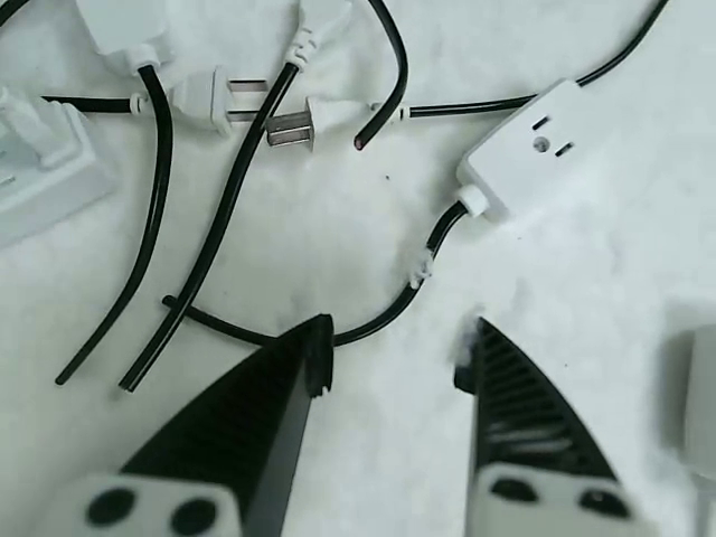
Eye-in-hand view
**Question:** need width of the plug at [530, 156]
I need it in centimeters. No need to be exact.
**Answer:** Somewhere near 3 centimeters.

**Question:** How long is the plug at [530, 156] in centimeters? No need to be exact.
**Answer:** It comes to about 5 centimeters.

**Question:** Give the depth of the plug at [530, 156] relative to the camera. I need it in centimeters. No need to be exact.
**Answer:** The camera is 17 centimeters from the plug at [530, 156].

